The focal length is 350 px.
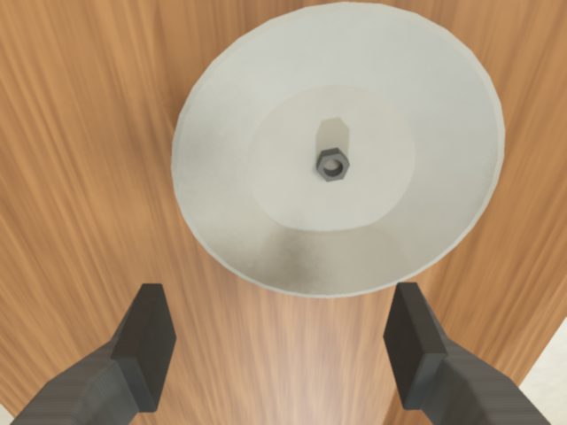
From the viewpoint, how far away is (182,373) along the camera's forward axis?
33.2 centimetres

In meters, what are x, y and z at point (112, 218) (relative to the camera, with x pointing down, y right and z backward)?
(0.004, -0.112, -0.230)

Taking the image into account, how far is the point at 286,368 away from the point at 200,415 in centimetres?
12.7

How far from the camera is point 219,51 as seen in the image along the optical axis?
173 millimetres

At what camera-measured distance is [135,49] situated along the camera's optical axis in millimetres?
172

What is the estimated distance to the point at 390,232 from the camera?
0.225 metres

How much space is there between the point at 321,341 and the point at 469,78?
23.0cm

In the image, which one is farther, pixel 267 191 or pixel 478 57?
pixel 267 191

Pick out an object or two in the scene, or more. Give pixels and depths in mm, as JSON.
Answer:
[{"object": "nut", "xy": [336, 172], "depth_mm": 201}, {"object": "plate", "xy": [354, 103], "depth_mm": 183}]

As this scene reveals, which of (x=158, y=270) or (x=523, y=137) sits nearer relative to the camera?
(x=523, y=137)

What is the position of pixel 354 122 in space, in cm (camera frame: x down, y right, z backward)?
(-4.8, 3.8, -18.9)

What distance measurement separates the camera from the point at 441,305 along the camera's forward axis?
278 mm

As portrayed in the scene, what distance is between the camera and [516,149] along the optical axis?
0.202 m

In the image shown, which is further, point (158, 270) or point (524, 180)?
point (158, 270)

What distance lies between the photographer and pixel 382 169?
0.205m

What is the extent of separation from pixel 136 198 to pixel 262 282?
0.095m

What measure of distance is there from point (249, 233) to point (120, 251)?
96 millimetres

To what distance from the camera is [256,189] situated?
213mm
